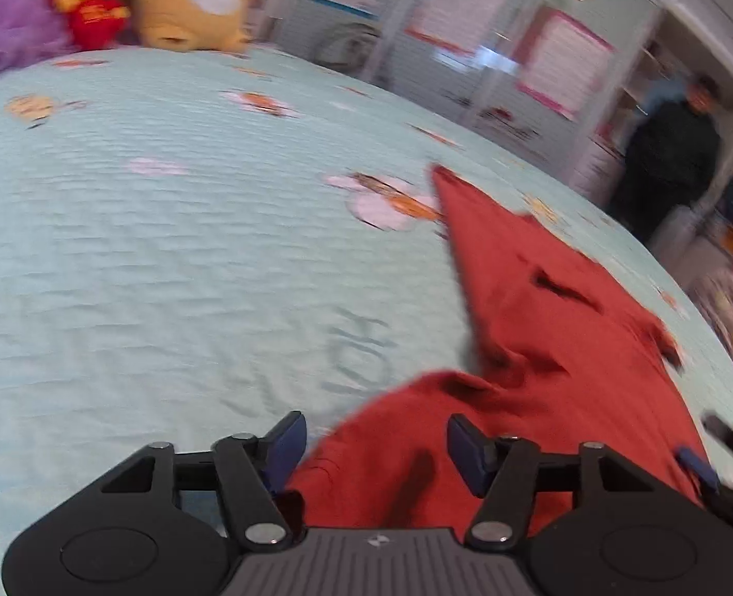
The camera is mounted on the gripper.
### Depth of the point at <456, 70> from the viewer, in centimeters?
200 cm

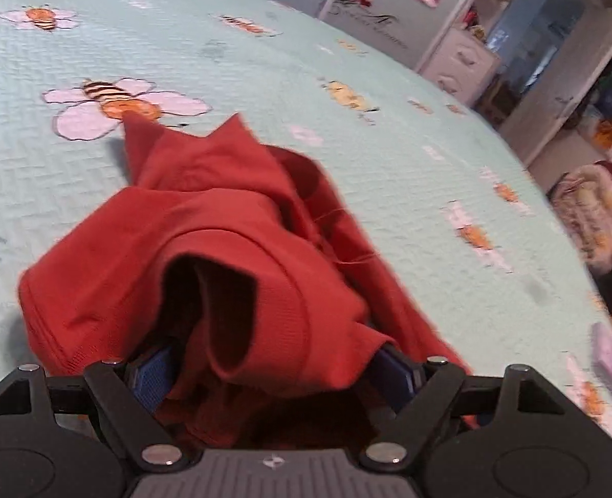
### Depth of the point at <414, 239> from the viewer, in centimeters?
46 cm

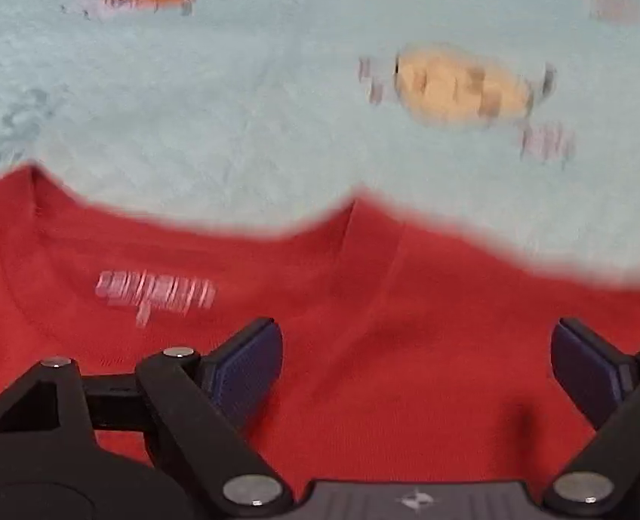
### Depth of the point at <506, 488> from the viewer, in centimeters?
6 cm

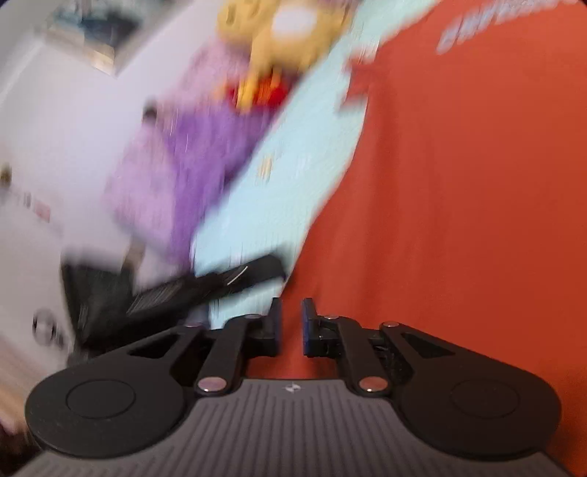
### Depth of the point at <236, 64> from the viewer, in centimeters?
109 cm

